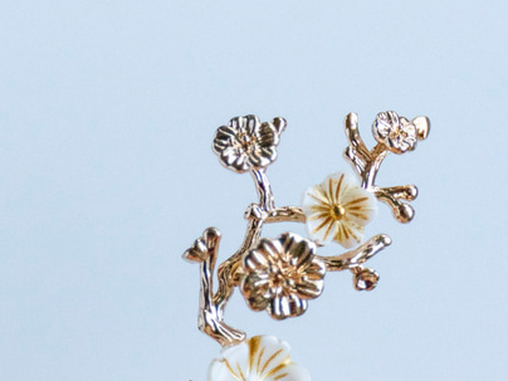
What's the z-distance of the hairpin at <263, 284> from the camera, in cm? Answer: Approx. 13.6 centimeters
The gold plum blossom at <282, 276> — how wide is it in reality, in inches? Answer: Approx. 0.4 inches
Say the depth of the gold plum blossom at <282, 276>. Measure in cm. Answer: Approx. 13.7 centimeters
